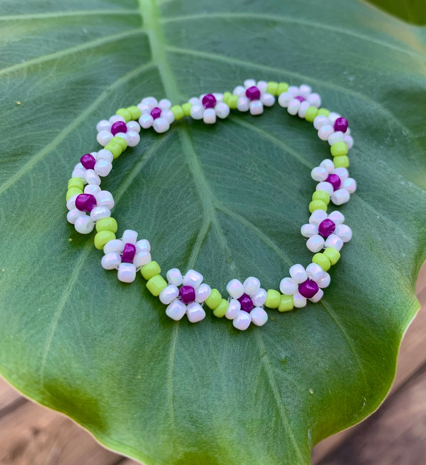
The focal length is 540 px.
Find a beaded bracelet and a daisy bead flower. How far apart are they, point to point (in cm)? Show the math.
Beaded bracelet: at (192, 281), depth: about 11.0 cm
Daisy bead flower: at (246, 303), depth: about 11.1 cm
Gap across the image: about 1.2 cm
Depth gap = 11.1 - 11.0 = 0.1 cm
Distance = sqrt(gap across the image^2 + depth gap^2) = sqrt(1.2^2 + 0.1^2) = 1.2 cm
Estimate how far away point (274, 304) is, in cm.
11.2
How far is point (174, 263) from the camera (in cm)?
11.4
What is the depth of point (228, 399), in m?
0.10
